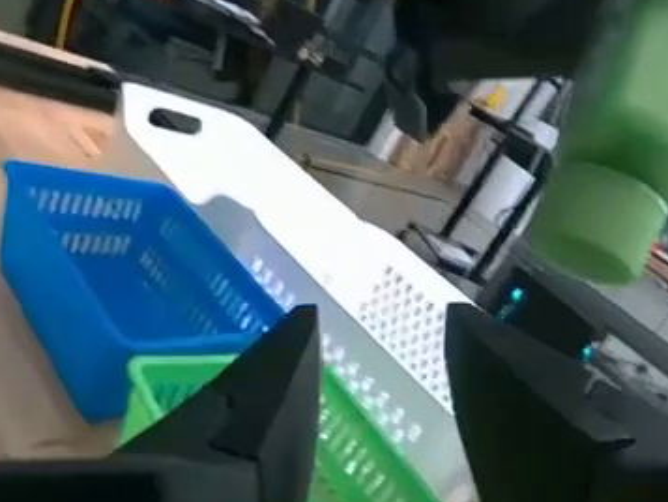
Input: Quick one: depth of point (x=87, y=128)? A rough figure will do. Reply in plain English.
Output: I'd say 23 inches.
Input: From this vantage point, how far off is point (x=580, y=341)? A rough figure will do. Reply in plain English.
Output: It's 105 inches away.
Input: depth from camera for point (x=377, y=384)
A rough figure will do. Reply in plain English.
Output: It's 12 inches away.
